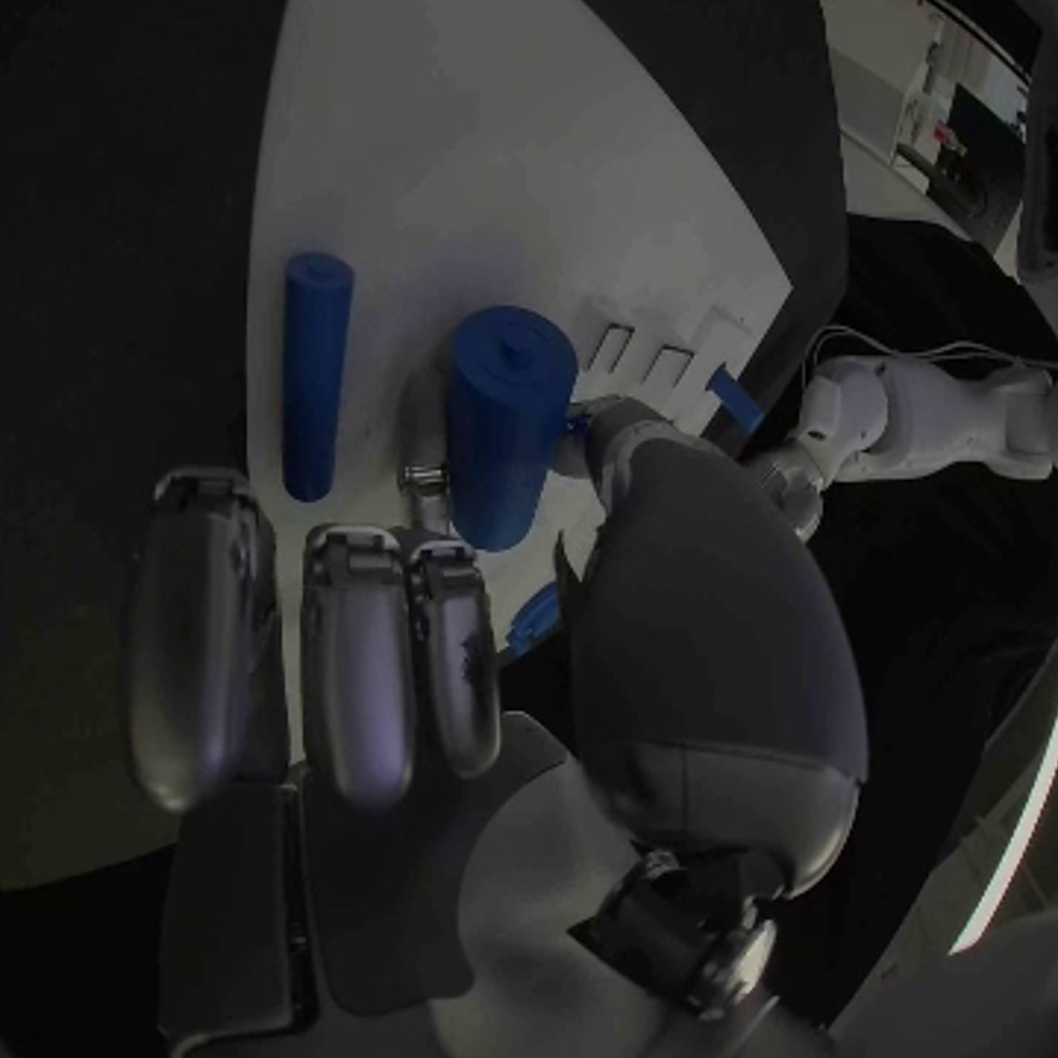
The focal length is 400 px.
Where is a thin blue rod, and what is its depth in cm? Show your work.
Pixel: (318, 371)
Opposite edges: (308, 501), (320, 254)
Span in the image = √((320 - 308)² + (501 - 254)²) = 247 px
Physical span ≈ 5.2 cm
Depth = focal length × physical span / span in the image = 400 × 5.2 / 247 = 8.4 cm
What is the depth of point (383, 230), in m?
0.085
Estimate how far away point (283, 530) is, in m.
0.122
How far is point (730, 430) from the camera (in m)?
0.442
